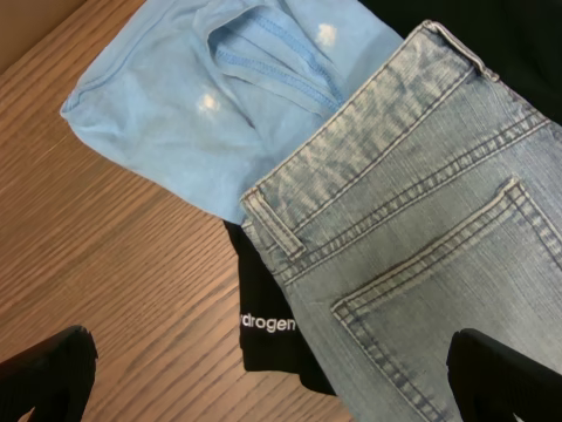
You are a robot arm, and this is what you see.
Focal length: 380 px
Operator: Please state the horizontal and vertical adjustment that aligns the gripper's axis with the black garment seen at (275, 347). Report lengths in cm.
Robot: right 0.3 cm, down 12.2 cm
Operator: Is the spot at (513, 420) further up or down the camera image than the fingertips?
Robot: down
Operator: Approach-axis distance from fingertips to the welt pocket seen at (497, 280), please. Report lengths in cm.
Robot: ~11.1 cm
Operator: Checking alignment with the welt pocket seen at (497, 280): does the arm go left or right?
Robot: right
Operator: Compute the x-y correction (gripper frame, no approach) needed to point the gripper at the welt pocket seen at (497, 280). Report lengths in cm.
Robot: right 13.1 cm, down 5.7 cm
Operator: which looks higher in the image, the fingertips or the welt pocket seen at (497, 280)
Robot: the welt pocket seen at (497, 280)
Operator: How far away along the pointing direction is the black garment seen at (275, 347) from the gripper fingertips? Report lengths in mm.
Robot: ~125 mm
